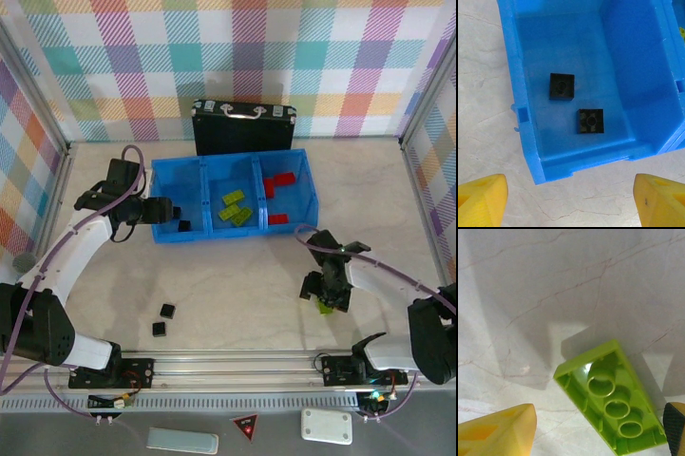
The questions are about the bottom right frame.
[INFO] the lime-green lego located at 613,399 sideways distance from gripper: Right 6 mm
